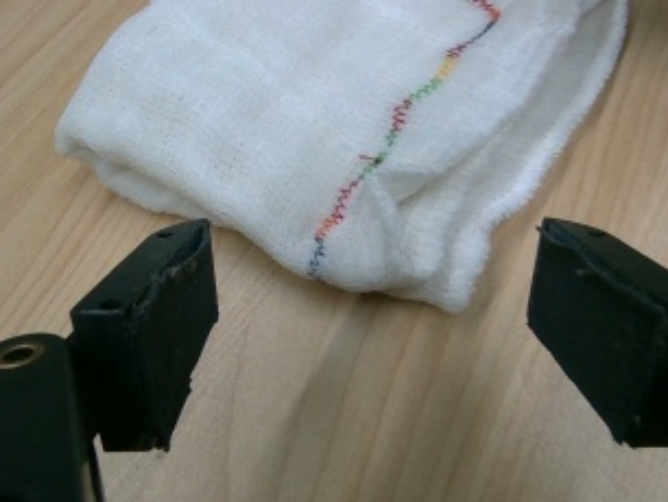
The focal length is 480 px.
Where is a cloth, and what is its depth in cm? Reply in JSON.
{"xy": [350, 125], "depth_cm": 14.1}
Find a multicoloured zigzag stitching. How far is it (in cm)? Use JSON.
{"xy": [335, 219], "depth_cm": 13.3}
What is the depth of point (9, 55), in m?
0.201
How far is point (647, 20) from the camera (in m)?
0.169
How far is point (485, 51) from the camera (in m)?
0.147
